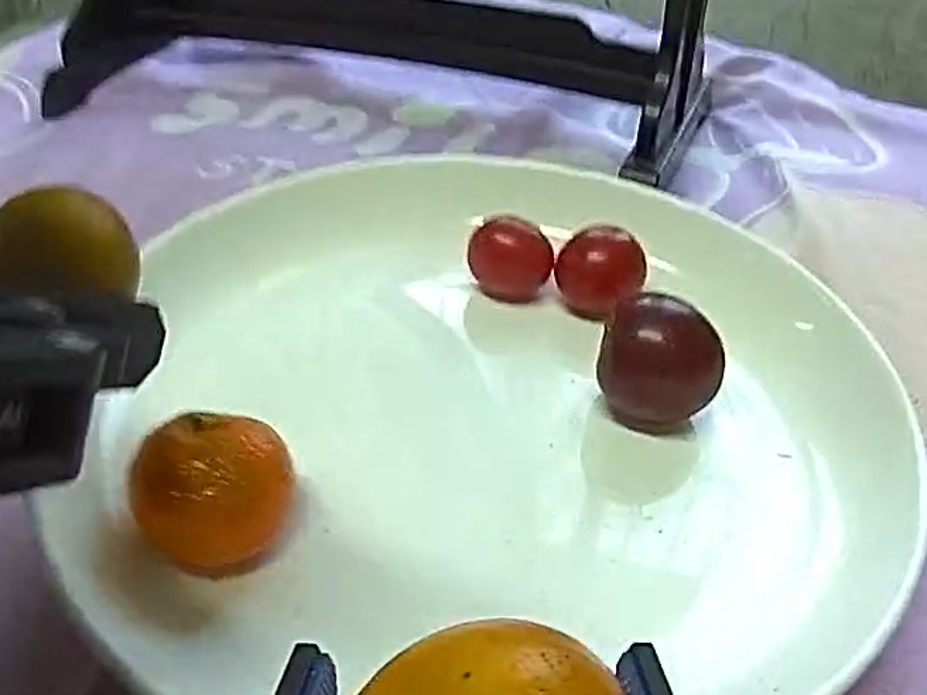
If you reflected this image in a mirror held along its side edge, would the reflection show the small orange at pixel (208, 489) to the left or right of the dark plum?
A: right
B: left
A
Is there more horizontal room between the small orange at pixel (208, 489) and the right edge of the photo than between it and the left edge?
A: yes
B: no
A
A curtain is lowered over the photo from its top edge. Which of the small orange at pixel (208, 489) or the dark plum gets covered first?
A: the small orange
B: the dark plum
B
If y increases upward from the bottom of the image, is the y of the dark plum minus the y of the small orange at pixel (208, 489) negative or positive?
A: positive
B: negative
A
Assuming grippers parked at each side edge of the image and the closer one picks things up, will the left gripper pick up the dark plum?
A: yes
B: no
B
